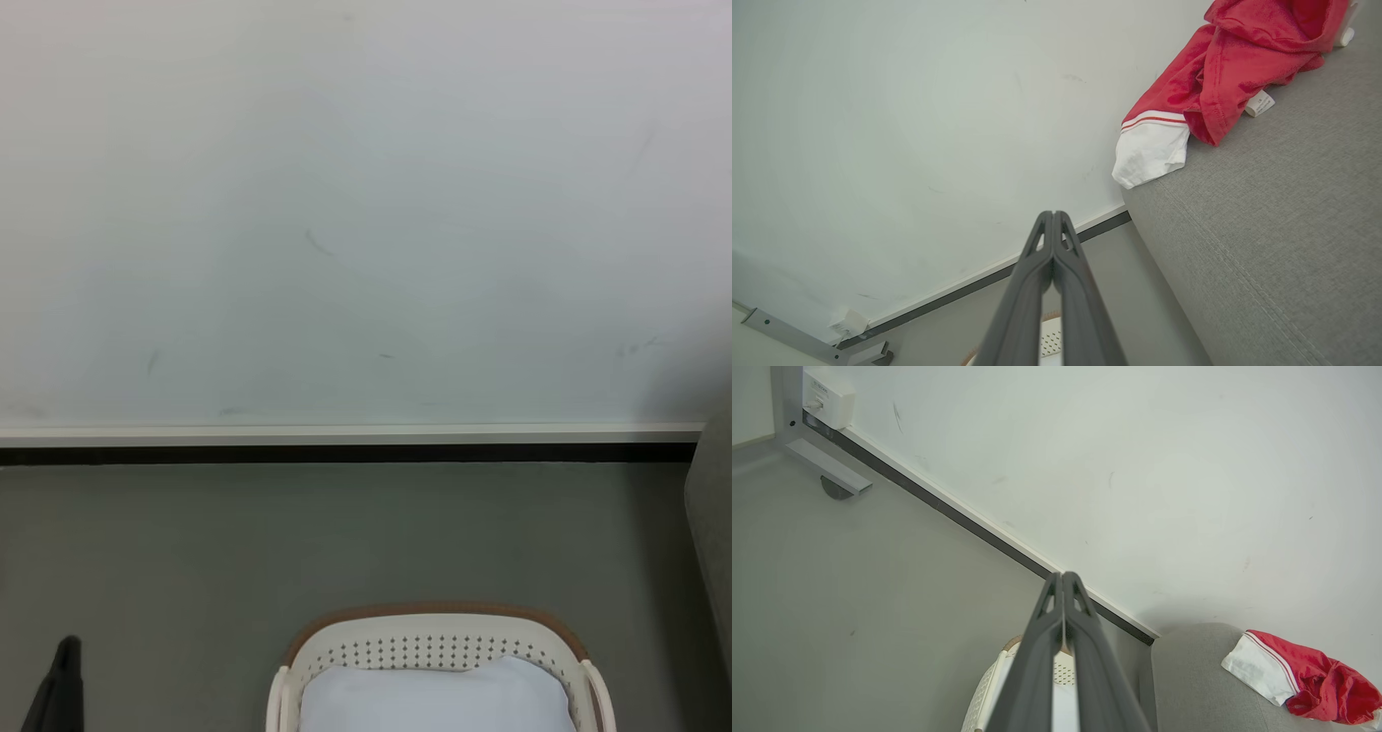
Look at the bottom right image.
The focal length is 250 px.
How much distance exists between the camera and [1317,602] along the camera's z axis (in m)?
0.682

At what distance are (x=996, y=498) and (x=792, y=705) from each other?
0.548 meters

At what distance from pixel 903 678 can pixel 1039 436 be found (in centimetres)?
55.2

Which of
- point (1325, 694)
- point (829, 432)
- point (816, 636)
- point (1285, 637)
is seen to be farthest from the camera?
point (1285, 637)

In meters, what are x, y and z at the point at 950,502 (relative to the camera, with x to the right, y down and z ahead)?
(-0.293, -0.157, 0.677)

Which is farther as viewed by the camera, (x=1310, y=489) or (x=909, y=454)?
(x=909, y=454)

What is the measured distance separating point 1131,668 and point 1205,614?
0.296 meters

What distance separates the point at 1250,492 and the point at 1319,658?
413mm

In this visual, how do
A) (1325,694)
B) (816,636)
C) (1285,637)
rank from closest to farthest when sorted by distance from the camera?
(816,636) → (1325,694) → (1285,637)

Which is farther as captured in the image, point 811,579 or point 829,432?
point 829,432

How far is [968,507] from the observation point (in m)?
0.688

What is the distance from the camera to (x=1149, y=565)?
712 mm

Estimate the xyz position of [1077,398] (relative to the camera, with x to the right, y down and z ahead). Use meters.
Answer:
(0.040, -0.321, 0.488)

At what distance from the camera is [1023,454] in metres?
0.575

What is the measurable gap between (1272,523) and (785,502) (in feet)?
3.524

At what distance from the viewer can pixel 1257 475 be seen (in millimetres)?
514

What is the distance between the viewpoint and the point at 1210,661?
572 millimetres

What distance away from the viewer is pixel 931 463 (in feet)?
2.056

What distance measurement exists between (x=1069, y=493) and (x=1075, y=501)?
25mm

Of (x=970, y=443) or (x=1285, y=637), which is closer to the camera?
(x=970, y=443)

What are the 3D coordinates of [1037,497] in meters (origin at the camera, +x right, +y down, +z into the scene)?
(-0.051, -0.160, 0.639)

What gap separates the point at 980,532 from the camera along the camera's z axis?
732 millimetres

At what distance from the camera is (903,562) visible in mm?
560
